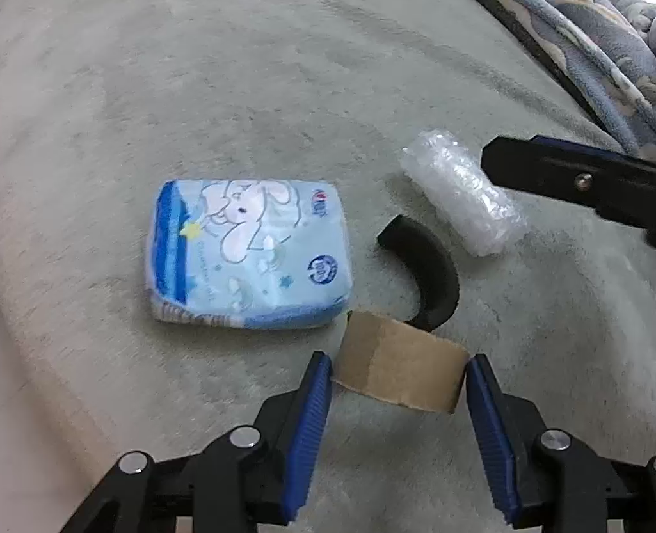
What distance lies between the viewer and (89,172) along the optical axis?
155 mm

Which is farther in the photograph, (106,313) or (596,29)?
(596,29)

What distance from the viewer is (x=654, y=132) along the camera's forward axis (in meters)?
0.27

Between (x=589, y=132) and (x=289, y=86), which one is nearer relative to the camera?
(x=289, y=86)

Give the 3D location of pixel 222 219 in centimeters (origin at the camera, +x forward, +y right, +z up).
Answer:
(14.3, -4.0, 1.7)

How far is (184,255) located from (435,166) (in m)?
0.12

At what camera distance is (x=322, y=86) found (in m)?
0.21

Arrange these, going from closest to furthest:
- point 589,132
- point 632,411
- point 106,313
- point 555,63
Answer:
point 106,313
point 632,411
point 589,132
point 555,63

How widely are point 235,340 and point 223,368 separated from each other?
1.1cm

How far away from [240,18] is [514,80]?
0.716 feet

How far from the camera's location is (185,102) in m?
0.18

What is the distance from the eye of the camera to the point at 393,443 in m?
0.14

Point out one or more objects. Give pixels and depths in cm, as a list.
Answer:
- tape core (400, 366): 10.0 cm

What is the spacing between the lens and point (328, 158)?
0.19 meters

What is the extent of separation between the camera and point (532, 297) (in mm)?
183

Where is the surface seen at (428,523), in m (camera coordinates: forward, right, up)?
(0.124, 0.034, -0.099)

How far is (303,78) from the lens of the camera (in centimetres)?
20.9

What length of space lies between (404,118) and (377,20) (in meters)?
0.12
